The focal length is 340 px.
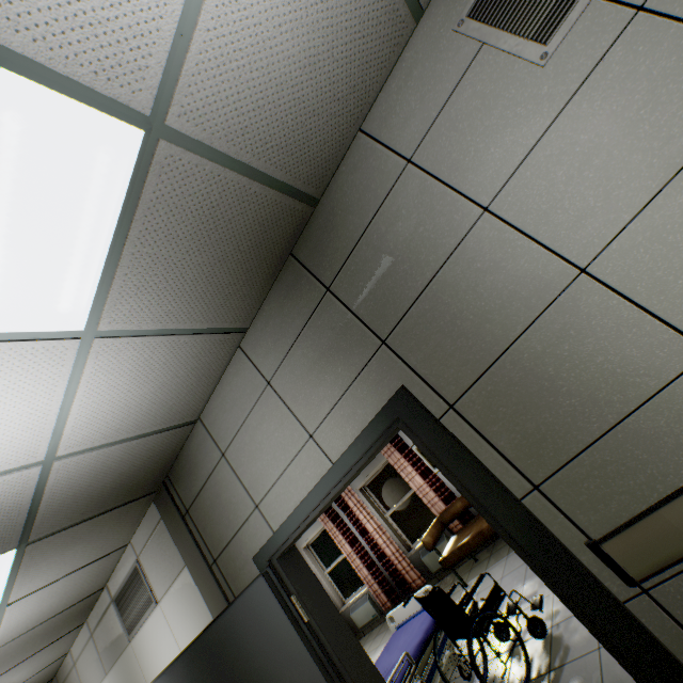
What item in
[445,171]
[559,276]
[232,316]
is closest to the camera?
[559,276]

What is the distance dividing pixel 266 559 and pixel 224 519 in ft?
1.68

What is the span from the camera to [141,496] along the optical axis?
315 cm

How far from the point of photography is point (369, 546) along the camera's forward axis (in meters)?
7.69

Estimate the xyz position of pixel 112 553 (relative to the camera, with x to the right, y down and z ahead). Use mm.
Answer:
(-2380, 2203, 3551)

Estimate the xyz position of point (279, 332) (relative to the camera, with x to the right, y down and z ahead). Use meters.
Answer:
(-0.42, -0.06, 2.32)

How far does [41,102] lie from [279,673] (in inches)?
125

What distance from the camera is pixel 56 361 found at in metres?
1.63

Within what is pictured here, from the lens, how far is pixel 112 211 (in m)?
1.35

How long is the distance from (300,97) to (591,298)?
1.52 metres

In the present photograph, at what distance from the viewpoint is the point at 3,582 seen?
260 centimetres

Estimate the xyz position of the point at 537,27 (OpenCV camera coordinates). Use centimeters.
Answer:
(81, -131, 142)

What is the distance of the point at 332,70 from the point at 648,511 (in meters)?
2.23

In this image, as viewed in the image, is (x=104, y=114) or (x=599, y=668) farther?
(x=599, y=668)

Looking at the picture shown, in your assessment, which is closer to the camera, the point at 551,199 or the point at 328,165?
the point at 551,199

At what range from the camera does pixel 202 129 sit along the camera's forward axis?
1.36 metres

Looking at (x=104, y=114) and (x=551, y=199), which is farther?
(x=551, y=199)

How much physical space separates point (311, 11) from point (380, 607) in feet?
32.5

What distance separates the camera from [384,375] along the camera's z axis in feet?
6.24

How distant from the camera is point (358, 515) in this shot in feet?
25.8

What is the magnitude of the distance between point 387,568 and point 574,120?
27.9 feet

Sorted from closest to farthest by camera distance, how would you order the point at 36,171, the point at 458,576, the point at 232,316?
1. the point at 36,171
2. the point at 232,316
3. the point at 458,576

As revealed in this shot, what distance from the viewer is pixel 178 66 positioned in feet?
3.89
